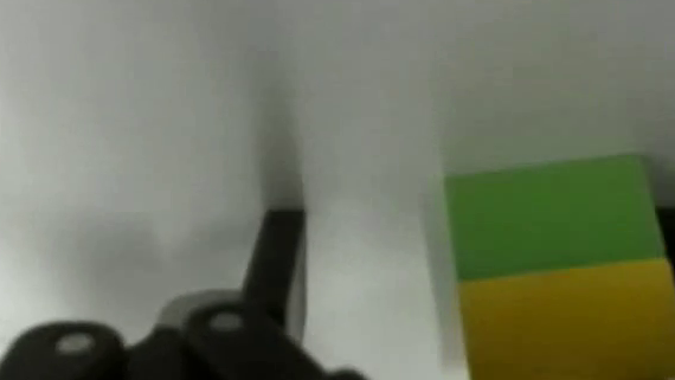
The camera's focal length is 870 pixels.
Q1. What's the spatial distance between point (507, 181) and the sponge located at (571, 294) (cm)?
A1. 2 cm.

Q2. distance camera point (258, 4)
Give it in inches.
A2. 5 in.

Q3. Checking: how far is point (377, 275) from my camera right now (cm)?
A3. 18 cm.

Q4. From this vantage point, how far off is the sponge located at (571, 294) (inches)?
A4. 5 in.

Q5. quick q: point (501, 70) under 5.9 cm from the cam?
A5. Nope.

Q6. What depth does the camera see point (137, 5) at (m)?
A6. 0.12 m.

